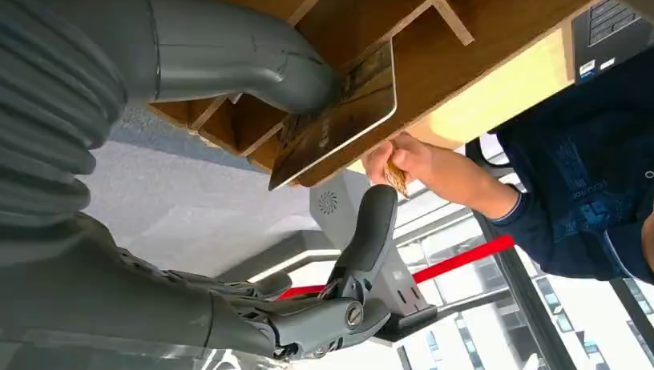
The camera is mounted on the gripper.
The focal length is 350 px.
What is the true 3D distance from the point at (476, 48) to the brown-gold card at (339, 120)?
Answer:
0.055 m.
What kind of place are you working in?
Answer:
You are indoors, in a bright room with large windows that show buildings outside.
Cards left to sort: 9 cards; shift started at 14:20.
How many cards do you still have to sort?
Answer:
I still have 9 cards left to sort.
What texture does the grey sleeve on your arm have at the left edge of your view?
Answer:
ribbed, with raised folds
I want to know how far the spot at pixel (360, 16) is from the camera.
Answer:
0.122 m.
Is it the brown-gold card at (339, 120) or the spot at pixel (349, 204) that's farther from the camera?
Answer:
The spot at pixel (349, 204).
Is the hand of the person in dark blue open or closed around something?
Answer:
closed around something
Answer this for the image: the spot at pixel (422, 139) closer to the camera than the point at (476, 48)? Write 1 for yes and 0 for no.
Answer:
0
